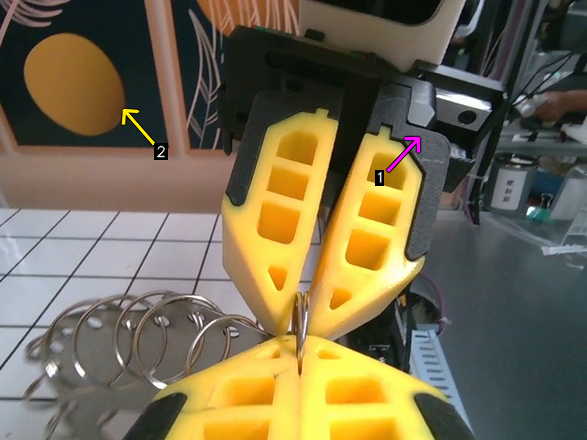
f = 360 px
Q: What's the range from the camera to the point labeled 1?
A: It's 0.109 m away.
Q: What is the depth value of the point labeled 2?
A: About 0.688 m from the camera.
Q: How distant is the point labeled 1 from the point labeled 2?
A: Just about 0.706 m.
